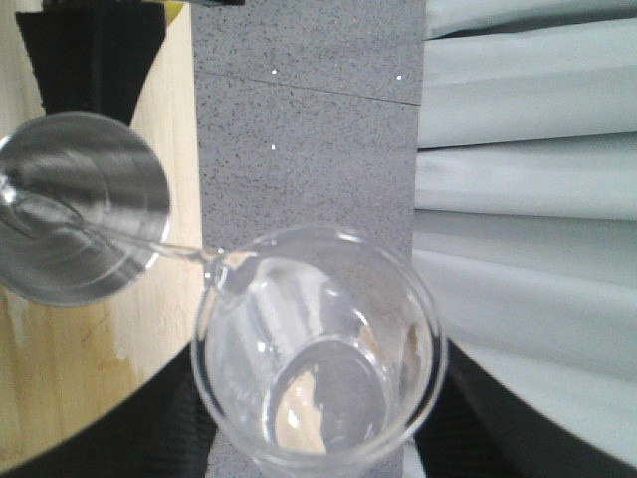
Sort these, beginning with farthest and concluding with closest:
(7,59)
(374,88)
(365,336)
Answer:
(374,88) > (7,59) > (365,336)

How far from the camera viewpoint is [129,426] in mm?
74

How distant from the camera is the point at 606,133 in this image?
45.4cm

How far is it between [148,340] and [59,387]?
0.054 meters

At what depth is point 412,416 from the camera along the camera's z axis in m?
0.114

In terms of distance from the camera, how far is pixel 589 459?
0.216 feet

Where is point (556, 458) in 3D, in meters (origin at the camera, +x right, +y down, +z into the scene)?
(0.031, 0.031, 0.066)

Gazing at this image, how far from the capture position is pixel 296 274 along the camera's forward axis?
0.359ft

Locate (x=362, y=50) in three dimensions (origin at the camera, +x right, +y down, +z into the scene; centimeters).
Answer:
(3.8, -16.9, 46.3)

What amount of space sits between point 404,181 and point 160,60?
1.074 ft

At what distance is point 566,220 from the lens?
0.485 m

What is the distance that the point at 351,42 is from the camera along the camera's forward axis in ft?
1.472

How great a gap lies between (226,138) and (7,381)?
0.650ft

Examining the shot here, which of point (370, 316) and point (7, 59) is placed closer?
point (370, 316)

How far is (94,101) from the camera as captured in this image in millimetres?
136

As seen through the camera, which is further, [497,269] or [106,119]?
[497,269]
